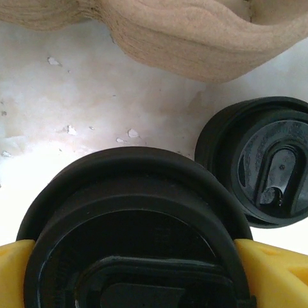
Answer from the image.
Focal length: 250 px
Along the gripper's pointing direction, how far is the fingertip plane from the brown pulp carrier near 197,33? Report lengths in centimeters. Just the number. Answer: 3.9
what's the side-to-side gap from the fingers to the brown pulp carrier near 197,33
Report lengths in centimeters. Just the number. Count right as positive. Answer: +2.4
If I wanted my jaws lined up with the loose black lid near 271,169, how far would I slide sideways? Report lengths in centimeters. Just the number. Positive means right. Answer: +8.6
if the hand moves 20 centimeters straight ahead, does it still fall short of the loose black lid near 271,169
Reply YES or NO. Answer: NO
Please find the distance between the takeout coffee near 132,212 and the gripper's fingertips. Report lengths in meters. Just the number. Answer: 0.028
